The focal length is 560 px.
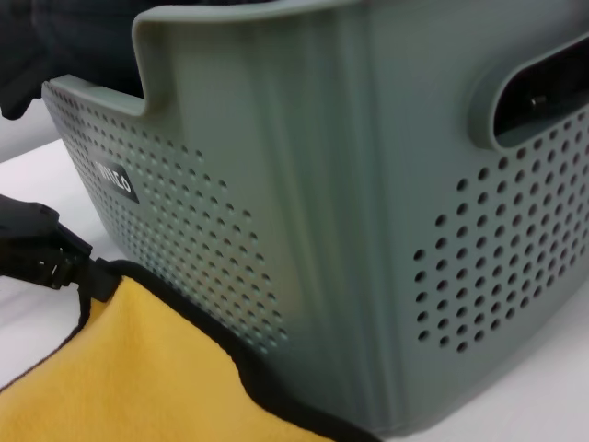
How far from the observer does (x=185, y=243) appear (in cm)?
27.4

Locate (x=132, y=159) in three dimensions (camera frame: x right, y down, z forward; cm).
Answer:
(-8.1, -3.0, 26.9)

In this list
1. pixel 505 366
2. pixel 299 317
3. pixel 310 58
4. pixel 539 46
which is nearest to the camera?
pixel 310 58

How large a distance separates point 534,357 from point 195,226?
7.16 inches

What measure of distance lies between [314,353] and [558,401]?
12.1cm

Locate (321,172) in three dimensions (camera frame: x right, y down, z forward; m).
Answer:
(0.006, -0.015, 0.173)

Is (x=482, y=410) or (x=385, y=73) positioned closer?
(x=385, y=73)

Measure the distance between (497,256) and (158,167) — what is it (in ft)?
0.49

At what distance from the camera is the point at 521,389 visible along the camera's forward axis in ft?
0.89

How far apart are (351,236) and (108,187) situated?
0.642 ft

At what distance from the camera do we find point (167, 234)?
288mm

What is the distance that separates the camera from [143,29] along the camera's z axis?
0.17 m

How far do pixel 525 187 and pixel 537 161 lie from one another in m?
0.01

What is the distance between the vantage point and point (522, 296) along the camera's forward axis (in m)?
0.26

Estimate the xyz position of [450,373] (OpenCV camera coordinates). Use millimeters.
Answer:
(67, 68, 251)

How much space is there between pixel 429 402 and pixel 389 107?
0.486 ft

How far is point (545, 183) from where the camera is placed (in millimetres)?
232

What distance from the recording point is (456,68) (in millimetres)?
170

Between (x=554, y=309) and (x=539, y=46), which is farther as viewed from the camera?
(x=554, y=309)

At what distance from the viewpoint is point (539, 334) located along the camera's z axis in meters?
0.29

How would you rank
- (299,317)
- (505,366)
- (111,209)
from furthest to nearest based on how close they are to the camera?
(111,209), (505,366), (299,317)

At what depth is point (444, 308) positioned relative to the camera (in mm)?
227

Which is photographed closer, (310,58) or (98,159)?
(310,58)
